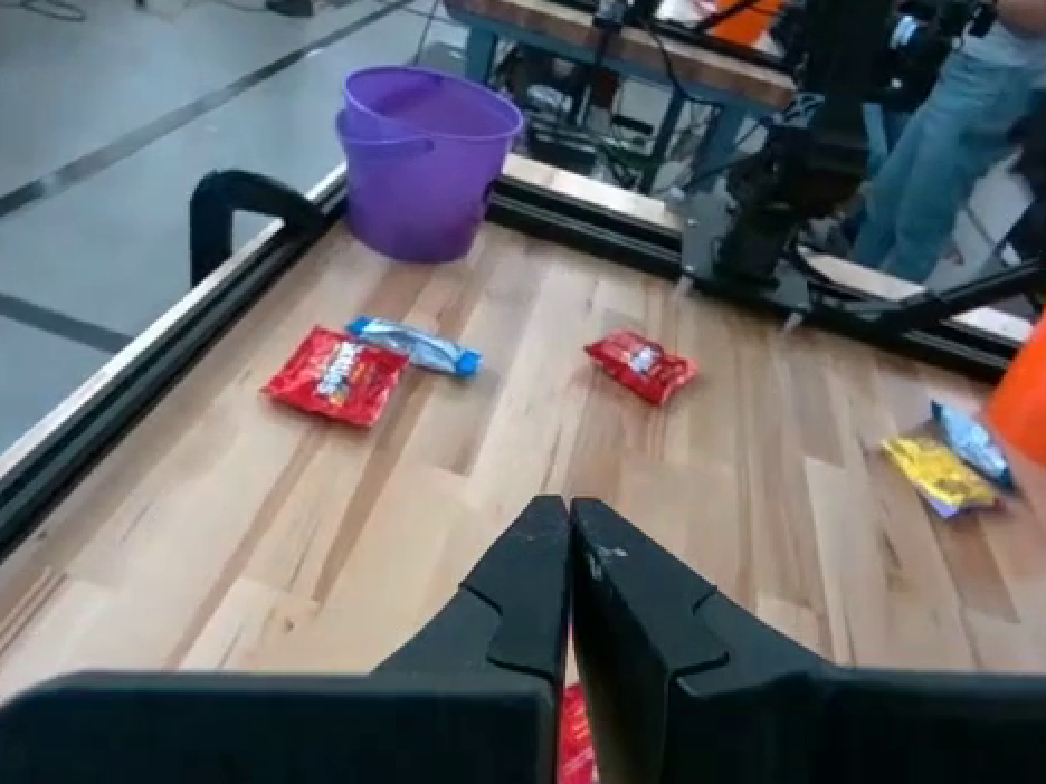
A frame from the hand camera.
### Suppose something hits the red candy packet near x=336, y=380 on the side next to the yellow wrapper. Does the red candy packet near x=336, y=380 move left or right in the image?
left

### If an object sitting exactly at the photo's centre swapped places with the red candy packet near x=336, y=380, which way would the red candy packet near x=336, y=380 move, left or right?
right

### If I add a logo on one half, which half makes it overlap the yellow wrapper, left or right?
right

